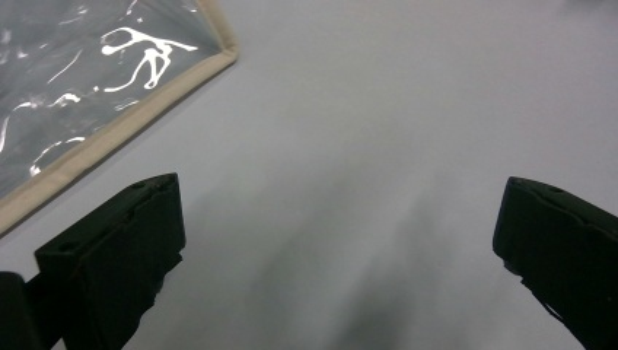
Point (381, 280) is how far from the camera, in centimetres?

12.8 centimetres

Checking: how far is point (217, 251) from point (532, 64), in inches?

8.8 inches

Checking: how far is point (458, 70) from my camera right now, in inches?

7.7 inches

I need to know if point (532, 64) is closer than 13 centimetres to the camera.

no

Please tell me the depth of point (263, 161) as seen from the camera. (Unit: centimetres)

15.4 centimetres

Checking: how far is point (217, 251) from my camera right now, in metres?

0.130 metres

